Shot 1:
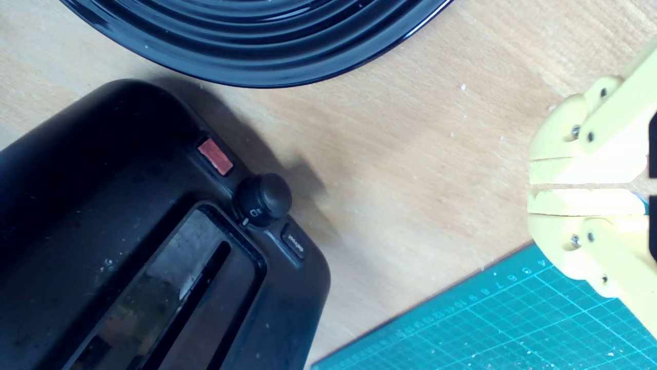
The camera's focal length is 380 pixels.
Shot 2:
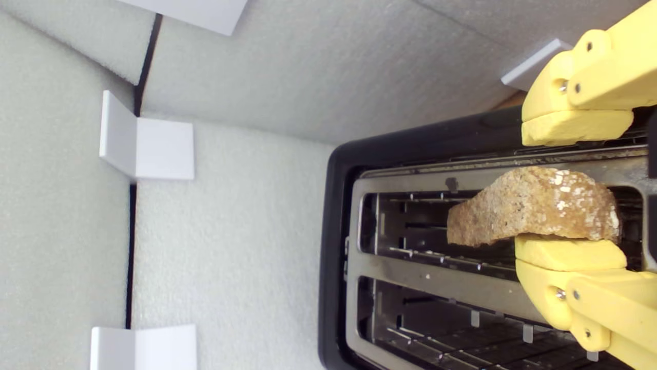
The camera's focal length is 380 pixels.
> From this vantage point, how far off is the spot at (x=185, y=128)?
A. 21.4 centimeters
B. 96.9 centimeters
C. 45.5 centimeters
C. 45.5 centimeters
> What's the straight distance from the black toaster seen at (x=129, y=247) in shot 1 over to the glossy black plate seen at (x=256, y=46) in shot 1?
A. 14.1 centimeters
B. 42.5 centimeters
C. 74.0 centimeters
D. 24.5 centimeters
A. 14.1 centimeters
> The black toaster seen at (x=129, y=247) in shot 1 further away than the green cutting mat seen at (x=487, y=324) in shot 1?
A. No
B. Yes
A. No
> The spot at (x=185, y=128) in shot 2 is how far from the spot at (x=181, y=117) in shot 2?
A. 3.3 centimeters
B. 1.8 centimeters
B. 1.8 centimeters
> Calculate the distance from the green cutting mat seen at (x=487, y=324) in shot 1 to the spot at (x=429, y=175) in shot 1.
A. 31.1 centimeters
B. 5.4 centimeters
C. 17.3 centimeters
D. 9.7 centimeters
C. 17.3 centimeters
